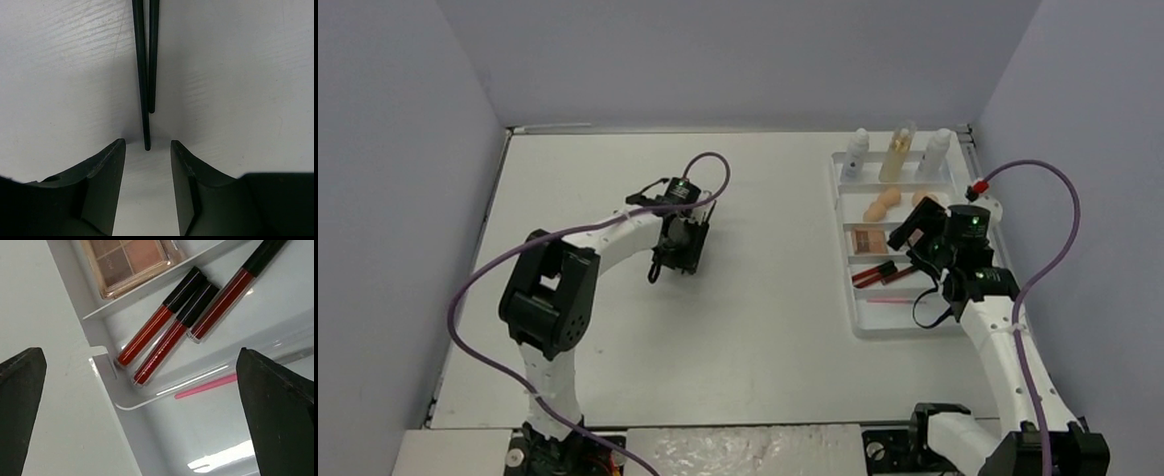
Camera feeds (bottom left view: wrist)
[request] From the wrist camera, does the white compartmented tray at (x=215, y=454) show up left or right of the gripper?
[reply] right
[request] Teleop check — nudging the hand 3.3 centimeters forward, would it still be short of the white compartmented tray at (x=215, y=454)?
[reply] no
